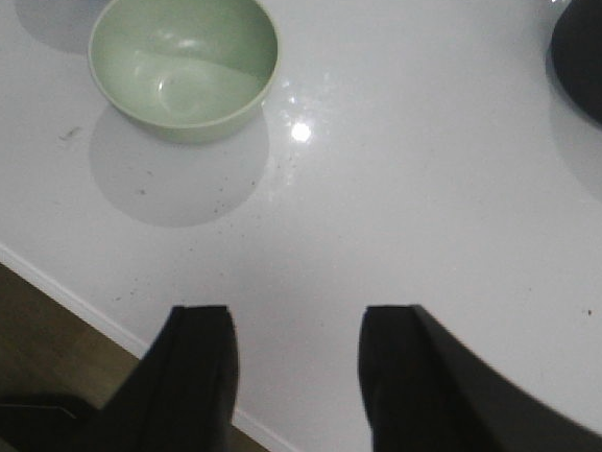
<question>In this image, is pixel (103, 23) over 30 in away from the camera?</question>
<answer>nope</answer>
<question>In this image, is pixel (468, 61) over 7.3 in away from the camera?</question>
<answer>yep</answer>
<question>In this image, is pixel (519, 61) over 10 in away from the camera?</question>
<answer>yep</answer>
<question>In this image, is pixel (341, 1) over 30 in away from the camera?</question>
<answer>nope</answer>
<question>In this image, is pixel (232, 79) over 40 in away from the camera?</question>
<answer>nope</answer>
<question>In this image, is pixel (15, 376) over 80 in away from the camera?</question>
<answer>nope</answer>
